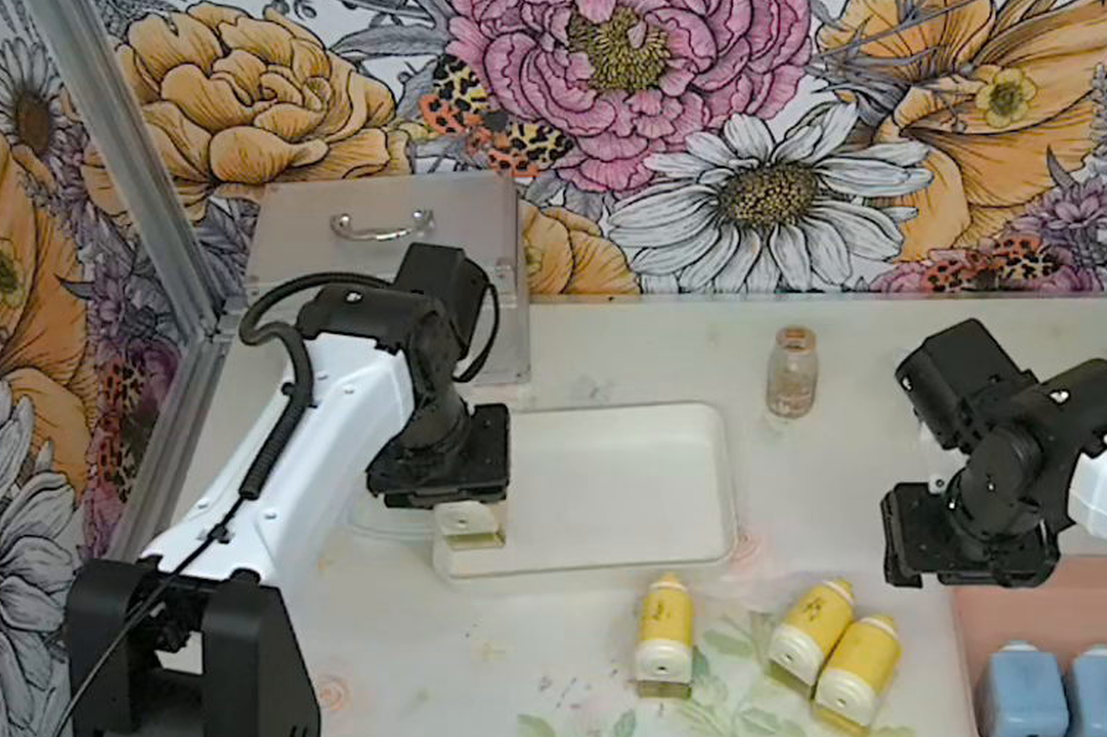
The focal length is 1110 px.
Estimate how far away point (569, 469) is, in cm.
111.8
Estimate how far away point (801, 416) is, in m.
1.132
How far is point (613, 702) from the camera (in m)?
0.945
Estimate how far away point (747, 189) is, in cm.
116.6
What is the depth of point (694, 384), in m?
1.151
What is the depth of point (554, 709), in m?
0.937
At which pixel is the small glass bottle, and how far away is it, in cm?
(792, 380), 112.7 cm
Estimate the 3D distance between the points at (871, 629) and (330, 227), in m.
0.629
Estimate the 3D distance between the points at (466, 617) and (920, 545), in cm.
43.6
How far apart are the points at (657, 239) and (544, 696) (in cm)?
51.4
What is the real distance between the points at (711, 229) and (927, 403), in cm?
55.2
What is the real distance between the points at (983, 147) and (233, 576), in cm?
85.7
